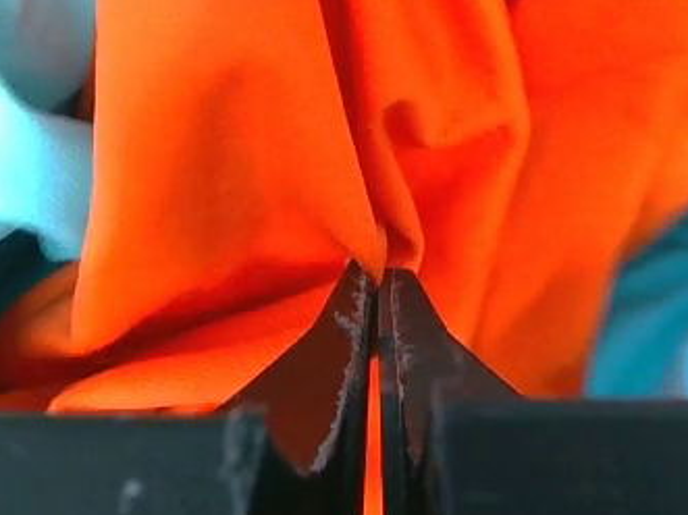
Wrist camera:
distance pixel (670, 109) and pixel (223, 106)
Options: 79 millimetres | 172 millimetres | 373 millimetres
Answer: 79 millimetres
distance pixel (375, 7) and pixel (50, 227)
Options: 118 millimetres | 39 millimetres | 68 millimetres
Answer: 68 millimetres
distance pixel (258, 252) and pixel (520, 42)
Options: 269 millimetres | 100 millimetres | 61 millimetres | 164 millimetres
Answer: 61 millimetres
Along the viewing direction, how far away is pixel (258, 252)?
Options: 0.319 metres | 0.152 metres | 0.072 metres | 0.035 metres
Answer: 0.152 metres
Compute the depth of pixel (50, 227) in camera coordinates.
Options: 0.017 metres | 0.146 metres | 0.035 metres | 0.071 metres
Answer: 0.146 metres
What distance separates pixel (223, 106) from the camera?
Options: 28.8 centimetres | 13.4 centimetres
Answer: 13.4 centimetres
